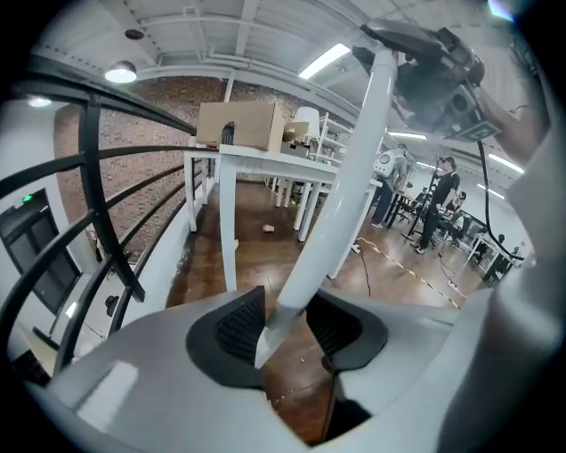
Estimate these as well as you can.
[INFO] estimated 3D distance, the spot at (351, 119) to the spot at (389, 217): 10 ft.
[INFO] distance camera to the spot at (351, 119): 11 ft.
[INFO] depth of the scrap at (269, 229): 5 ft.
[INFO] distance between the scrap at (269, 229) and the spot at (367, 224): 7 ft.
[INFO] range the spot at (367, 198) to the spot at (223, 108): 3 ft.
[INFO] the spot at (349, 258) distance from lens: 4 ft.
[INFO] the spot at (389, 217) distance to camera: 9 ft.
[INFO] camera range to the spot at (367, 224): 8 ft.
